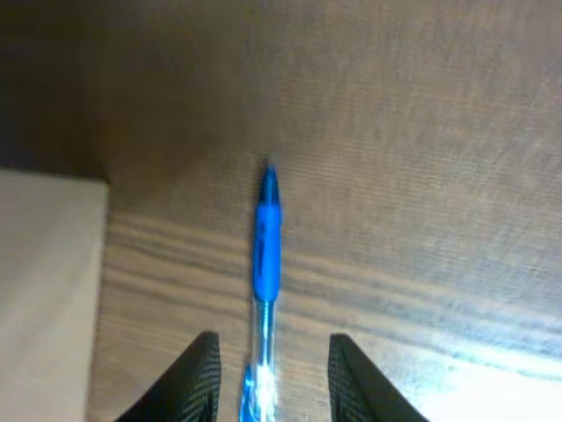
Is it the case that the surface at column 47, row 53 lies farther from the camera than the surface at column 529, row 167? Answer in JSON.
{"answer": true}

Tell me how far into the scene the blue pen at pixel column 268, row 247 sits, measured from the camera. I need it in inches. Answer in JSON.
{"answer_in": 6.3}

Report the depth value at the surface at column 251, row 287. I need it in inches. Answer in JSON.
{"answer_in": 6.8}

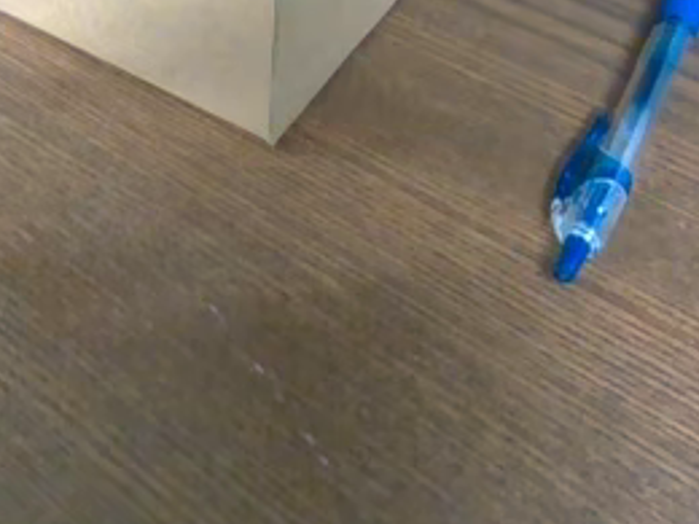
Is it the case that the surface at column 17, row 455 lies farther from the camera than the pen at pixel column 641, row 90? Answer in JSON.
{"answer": false}

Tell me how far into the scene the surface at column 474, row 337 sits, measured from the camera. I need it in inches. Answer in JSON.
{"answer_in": 8.5}

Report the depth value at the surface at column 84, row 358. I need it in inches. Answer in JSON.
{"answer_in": 8.0}

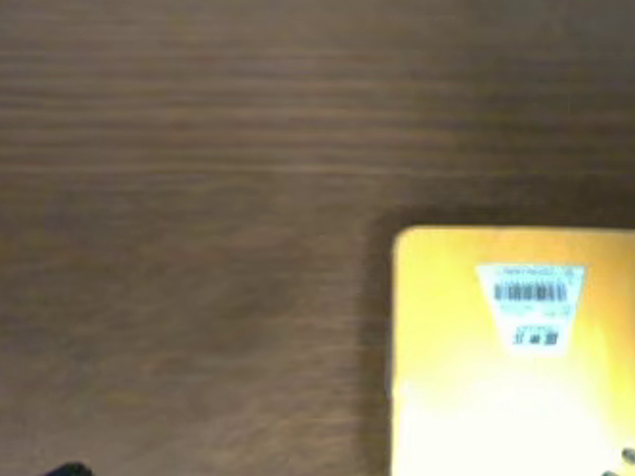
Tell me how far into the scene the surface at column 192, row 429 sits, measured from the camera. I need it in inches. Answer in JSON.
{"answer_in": 7.2}

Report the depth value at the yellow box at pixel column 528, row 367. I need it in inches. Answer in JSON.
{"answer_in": 6.5}

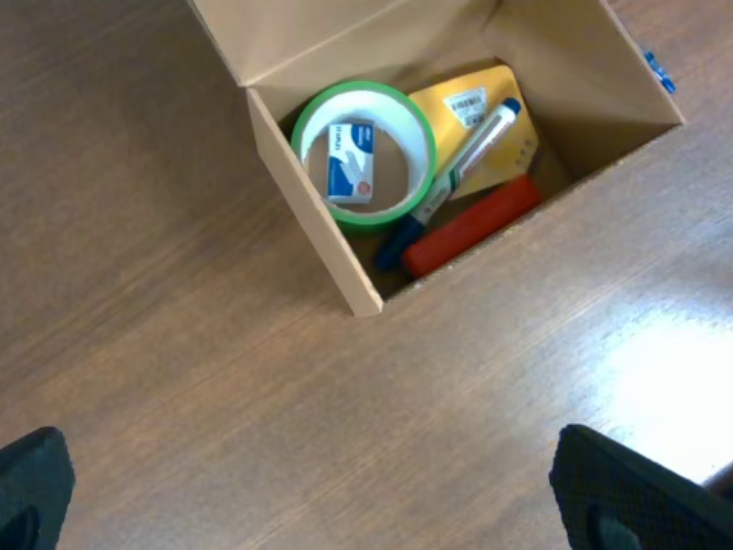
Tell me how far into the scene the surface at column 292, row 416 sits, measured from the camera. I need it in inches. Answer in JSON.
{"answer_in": 13.0}

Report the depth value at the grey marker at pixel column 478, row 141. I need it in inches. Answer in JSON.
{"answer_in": 13.3}

